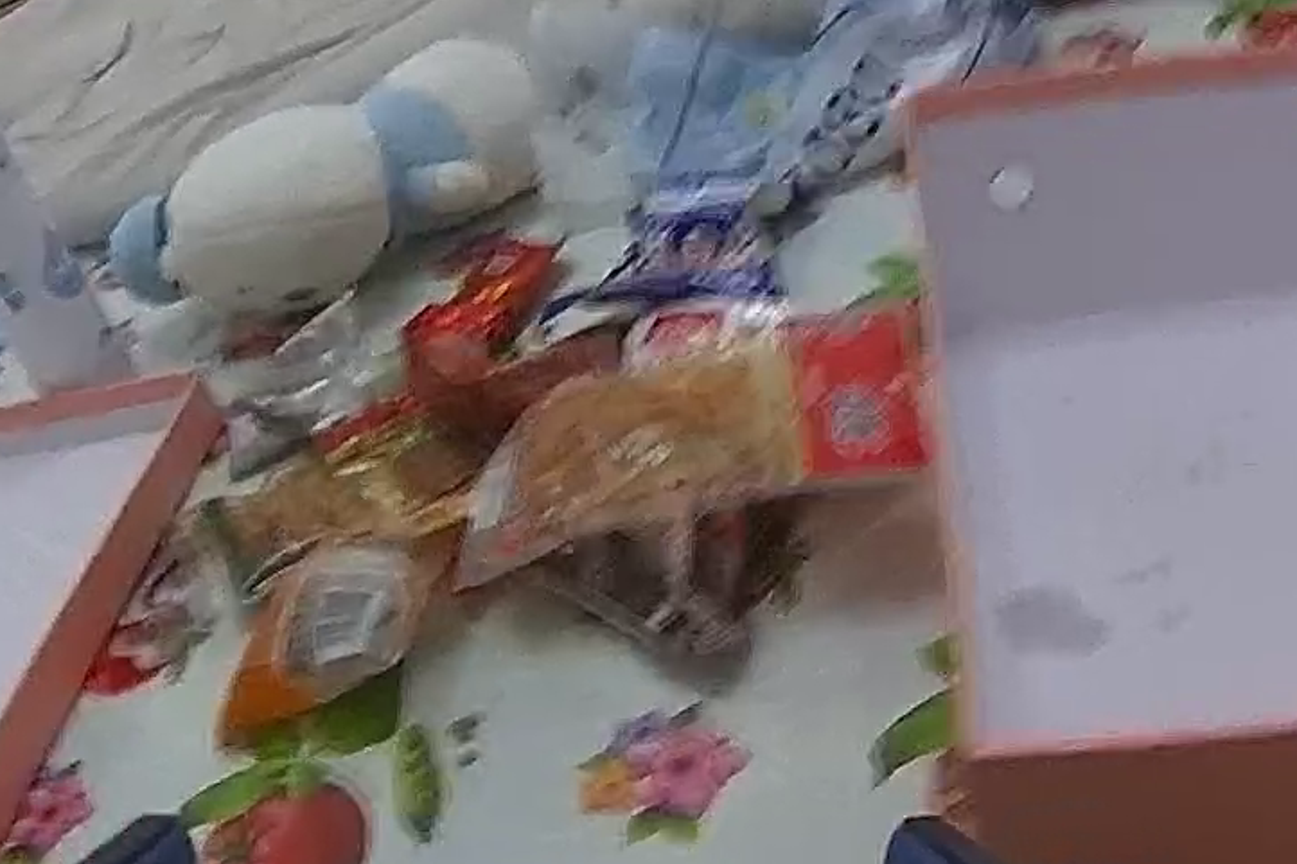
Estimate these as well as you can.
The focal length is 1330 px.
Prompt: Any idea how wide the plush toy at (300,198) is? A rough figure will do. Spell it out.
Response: One hundred millimetres.

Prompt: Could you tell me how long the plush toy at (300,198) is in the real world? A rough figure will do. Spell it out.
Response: Two hundred sixty-two millimetres.

